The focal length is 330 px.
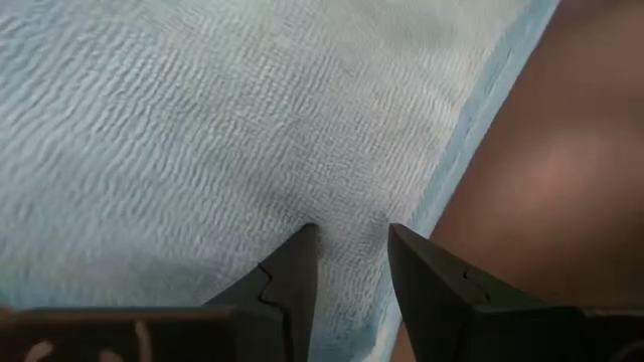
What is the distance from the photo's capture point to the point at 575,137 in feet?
0.49

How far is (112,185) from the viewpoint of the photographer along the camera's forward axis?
0.09 metres

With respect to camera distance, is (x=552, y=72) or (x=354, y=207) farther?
(x=552, y=72)

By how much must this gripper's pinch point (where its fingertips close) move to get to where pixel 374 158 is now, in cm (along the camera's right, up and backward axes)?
(0.8, 2.8, -0.6)

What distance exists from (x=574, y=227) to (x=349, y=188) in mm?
118

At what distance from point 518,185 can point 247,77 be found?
0.12 metres

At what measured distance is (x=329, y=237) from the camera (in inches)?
4.35

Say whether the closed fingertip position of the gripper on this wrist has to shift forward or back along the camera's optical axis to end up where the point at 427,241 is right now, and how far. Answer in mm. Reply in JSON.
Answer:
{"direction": "back", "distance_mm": 20}

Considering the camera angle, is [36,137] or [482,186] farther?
[482,186]

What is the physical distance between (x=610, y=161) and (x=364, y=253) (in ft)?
0.45

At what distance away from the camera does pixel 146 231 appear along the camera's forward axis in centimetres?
9.1

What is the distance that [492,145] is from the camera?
13.3cm

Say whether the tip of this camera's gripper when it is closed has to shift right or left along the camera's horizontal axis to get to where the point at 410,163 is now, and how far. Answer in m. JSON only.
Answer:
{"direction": "right", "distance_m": 0.021}

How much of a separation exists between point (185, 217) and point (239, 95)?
0.04m

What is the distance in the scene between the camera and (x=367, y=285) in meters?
0.12

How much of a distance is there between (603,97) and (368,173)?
0.13 metres

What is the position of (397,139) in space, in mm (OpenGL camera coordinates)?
(26, 16, -118)

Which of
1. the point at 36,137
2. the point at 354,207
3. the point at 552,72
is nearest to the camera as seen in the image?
the point at 36,137

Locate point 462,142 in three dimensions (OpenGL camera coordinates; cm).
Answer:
(5.4, 1.6, -12.7)

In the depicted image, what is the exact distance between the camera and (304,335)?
78mm

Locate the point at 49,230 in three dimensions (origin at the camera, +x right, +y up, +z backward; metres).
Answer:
(-0.071, -0.012, -0.083)

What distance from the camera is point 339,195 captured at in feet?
0.36

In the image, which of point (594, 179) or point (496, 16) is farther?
point (594, 179)

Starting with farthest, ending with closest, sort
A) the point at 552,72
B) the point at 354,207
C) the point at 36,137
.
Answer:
1. the point at 552,72
2. the point at 354,207
3. the point at 36,137

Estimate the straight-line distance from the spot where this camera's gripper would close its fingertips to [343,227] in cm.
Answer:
0.6

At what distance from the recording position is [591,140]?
0.15 meters

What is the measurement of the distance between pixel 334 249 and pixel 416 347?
0.04 meters
